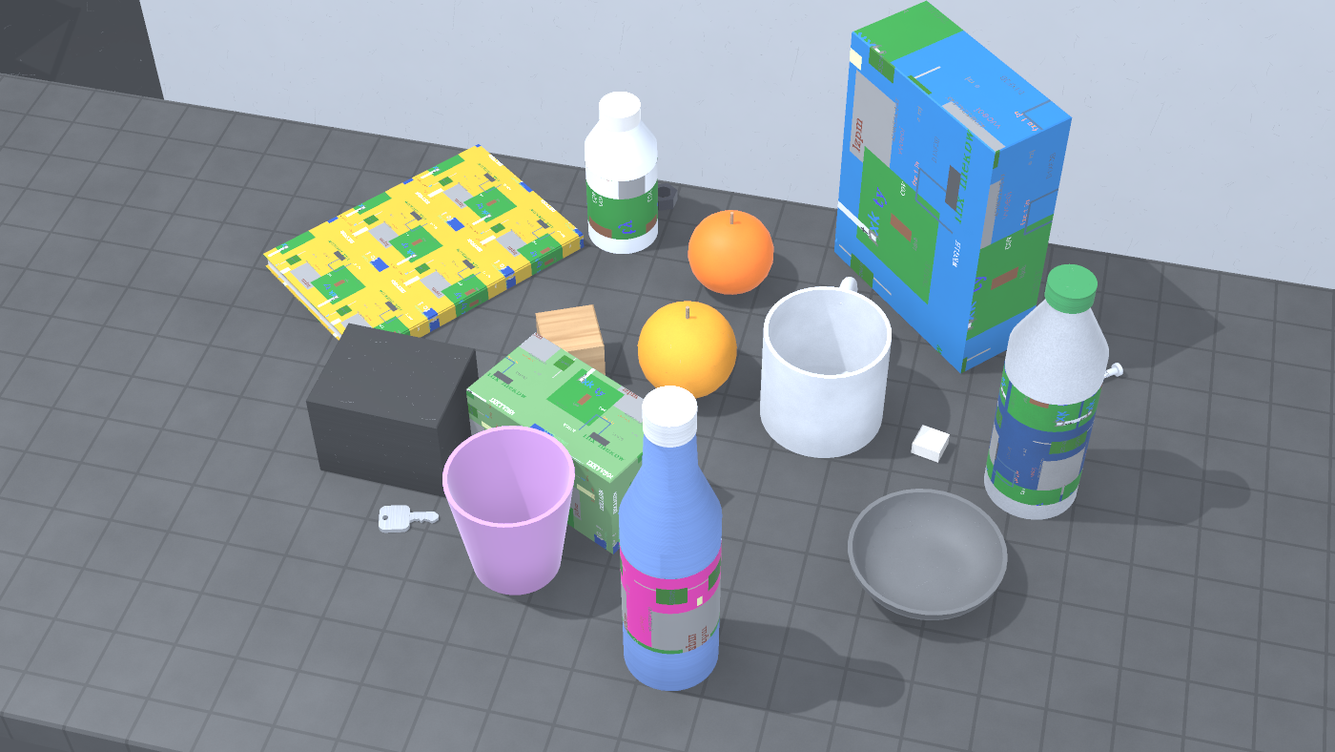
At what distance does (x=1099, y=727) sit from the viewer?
3.881ft

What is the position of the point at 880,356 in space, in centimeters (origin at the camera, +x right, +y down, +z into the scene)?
(14.1, -1.3, 128.5)

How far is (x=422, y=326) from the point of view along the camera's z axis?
4.611ft

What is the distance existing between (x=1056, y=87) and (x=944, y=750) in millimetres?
809

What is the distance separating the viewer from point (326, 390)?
1278mm

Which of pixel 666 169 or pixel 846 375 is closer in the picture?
pixel 846 375

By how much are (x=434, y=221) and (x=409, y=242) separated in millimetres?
29

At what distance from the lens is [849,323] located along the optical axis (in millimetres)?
1346

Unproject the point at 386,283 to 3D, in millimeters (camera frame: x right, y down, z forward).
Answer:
(-207, -68, 1430)

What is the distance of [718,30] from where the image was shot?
183.3cm

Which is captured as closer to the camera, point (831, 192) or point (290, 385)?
point (290, 385)

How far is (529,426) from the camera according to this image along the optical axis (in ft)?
4.108

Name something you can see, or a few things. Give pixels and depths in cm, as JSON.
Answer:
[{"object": "block", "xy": [930, 443], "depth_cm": 132.4}, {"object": "mug", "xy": [824, 347], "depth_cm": 137.0}]

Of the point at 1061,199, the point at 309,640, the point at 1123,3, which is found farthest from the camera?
the point at 1061,199

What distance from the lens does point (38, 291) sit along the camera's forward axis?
1.445 meters

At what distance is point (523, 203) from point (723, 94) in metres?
0.454

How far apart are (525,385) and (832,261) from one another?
0.991ft

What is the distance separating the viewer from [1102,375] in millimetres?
1211
